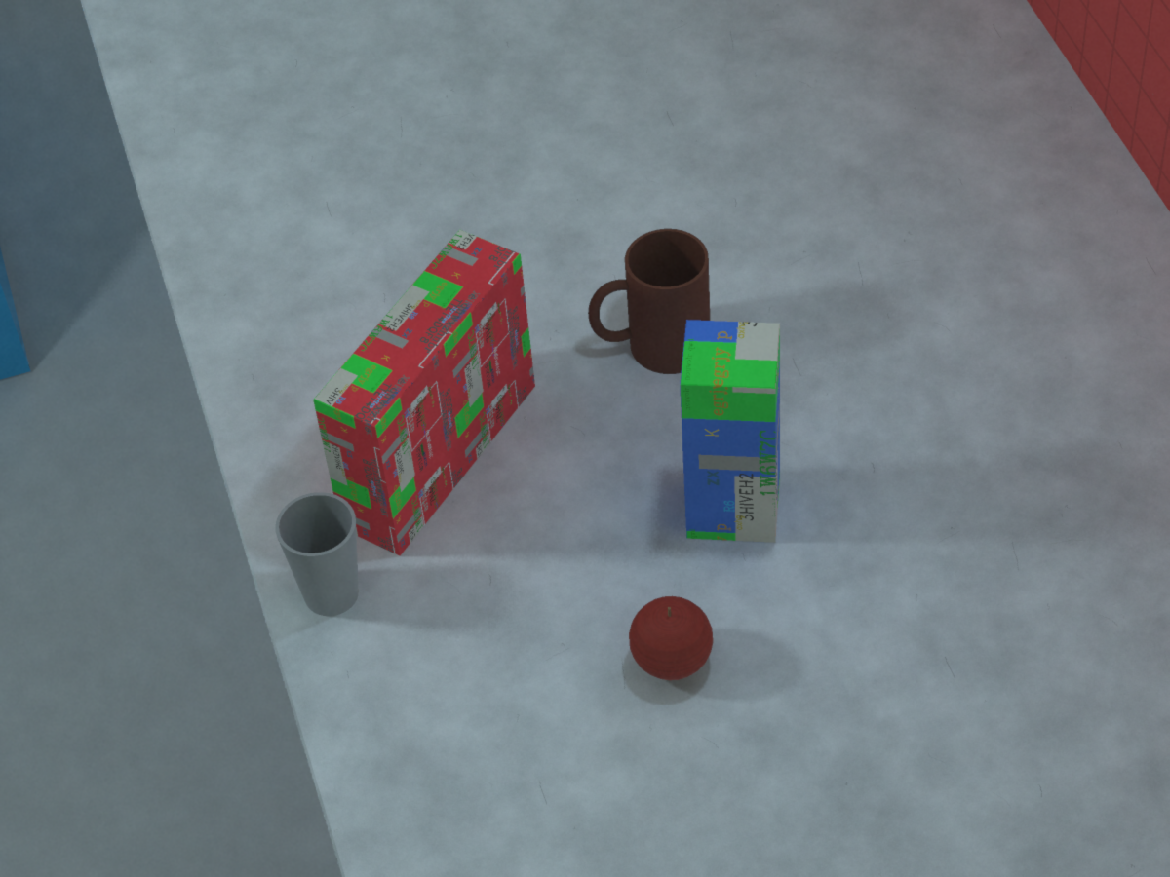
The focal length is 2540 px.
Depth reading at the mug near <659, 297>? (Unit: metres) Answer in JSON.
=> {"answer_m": 2.19}
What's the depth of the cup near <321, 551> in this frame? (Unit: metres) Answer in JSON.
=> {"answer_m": 2.12}
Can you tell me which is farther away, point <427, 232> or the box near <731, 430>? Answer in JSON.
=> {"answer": "point <427, 232>"}
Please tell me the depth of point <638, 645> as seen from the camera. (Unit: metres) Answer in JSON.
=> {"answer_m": 2.03}
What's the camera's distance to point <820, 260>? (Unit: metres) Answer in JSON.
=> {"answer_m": 2.35}
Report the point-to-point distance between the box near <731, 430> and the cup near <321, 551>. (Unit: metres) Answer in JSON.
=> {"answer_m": 0.36}
